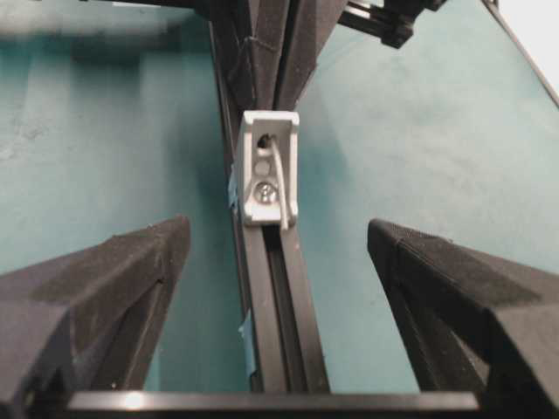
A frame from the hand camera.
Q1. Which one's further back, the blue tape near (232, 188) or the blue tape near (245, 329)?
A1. the blue tape near (232, 188)

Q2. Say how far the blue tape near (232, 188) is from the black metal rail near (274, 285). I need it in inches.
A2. 1.8 inches

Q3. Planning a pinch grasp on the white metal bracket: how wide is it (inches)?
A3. 0.9 inches

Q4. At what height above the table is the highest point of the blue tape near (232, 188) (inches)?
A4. 1.3 inches

